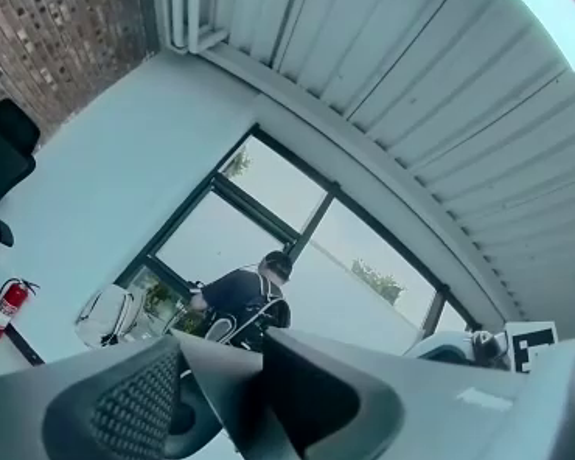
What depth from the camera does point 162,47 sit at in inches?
64.26

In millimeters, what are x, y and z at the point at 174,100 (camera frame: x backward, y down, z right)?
(-1582, -1064, -859)

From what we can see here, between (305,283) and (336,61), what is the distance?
5.666 ft

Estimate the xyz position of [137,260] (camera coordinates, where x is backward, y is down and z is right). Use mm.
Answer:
(-1455, 235, -1062)

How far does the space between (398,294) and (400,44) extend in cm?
207.5

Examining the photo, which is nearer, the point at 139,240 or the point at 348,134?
the point at 139,240

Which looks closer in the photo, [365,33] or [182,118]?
[365,33]

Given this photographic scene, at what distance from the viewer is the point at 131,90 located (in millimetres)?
1457

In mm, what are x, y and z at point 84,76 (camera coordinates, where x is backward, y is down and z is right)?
(-1087, -1146, -1400)

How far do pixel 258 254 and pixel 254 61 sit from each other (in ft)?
5.515

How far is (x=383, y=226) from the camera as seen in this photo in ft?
7.797

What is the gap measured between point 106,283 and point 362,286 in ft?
6.777

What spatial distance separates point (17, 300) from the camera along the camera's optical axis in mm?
766

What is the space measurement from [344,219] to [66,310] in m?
2.308

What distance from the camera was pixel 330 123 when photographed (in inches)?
74.18

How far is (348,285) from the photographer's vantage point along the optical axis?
2.106 metres

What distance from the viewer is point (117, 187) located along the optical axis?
4.200 feet

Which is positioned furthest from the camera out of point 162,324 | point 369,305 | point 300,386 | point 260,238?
point 369,305

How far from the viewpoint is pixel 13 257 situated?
0.881 m

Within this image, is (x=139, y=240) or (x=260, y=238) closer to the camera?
(x=139, y=240)

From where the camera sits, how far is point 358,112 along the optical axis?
1.853 m

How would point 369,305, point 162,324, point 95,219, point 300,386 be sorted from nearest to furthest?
point 300,386, point 95,219, point 162,324, point 369,305

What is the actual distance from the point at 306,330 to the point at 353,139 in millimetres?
1597
